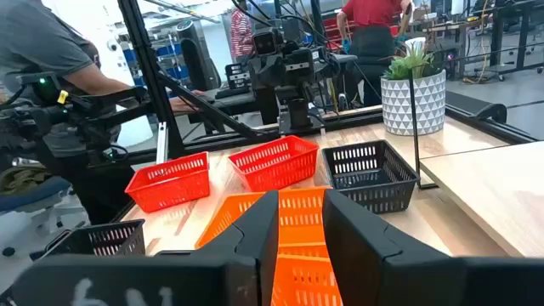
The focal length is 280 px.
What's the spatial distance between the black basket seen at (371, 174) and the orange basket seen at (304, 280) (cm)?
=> 26.0 cm
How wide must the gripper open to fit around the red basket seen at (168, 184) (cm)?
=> 14.6 cm
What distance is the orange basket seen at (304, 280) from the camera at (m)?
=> 0.259 m
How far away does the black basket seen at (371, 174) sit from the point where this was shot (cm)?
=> 46.2 cm
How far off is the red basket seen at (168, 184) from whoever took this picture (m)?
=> 0.510 m
